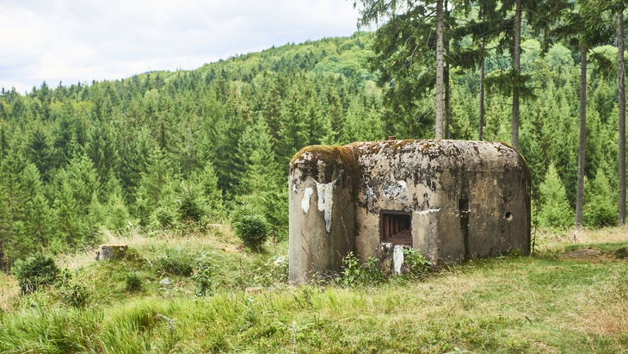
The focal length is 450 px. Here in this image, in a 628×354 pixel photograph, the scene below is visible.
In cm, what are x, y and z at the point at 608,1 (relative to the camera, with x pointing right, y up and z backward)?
(538, 320, -829)

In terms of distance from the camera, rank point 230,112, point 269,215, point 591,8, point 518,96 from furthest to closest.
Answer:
point 230,112 > point 269,215 > point 518,96 > point 591,8

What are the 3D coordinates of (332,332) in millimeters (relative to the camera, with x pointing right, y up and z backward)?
(213, -1781, -5223)

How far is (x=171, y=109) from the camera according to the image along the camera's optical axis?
259 feet

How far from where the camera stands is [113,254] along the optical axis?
449 inches

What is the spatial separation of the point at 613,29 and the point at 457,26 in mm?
5201

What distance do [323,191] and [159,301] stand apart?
3.68 meters

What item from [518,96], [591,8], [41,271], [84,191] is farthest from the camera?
[84,191]

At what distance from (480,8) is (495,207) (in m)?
13.1

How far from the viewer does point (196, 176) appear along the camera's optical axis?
152ft

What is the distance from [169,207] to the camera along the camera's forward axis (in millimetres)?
16094

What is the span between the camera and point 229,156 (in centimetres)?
4806

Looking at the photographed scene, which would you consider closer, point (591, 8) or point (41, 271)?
point (591, 8)

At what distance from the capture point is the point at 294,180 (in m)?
9.23

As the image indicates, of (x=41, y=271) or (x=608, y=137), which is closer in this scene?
(x=41, y=271)

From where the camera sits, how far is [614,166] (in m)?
40.2

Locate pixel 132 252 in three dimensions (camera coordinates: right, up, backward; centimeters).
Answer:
(-469, -196, -1175)

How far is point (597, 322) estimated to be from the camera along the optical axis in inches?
186

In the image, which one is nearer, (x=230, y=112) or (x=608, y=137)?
(x=608, y=137)

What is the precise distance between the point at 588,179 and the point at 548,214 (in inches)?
632

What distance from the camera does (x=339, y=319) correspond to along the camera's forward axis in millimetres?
5633

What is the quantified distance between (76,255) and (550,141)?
43196mm

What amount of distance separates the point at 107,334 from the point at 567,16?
53.4 feet
